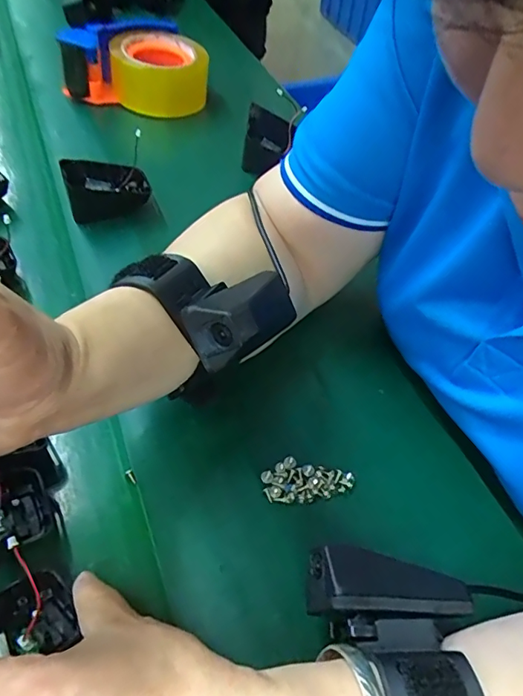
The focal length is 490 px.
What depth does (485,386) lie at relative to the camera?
26.9 centimetres

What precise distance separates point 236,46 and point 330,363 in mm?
866

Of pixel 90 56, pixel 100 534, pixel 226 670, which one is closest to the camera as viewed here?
pixel 226 670

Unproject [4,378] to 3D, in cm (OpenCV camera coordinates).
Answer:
(-8.3, 1.0, 15.9)

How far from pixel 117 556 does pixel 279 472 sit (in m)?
0.10

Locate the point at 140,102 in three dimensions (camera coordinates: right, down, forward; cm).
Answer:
(-13.5, -27.4, 54.5)

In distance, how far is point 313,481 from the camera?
28.6 centimetres

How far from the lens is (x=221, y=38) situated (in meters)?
0.91

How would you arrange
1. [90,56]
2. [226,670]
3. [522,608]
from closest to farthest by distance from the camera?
[226,670]
[522,608]
[90,56]

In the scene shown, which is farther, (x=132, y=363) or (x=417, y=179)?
(x=417, y=179)

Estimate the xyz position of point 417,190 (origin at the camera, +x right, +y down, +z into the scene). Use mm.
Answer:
(83, -84, 259)

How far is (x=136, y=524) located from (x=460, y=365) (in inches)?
8.00

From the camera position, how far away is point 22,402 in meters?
0.17

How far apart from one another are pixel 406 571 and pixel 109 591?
13.5 centimetres

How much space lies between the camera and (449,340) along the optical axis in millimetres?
274

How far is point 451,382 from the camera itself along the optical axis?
11.47 inches

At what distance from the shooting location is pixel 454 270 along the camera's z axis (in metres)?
0.25

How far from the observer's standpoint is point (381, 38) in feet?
0.79

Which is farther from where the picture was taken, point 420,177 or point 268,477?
point 268,477

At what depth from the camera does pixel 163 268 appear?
246mm

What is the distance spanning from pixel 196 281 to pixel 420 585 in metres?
0.18

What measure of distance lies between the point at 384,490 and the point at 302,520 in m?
0.06

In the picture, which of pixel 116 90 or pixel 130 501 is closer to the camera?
pixel 130 501
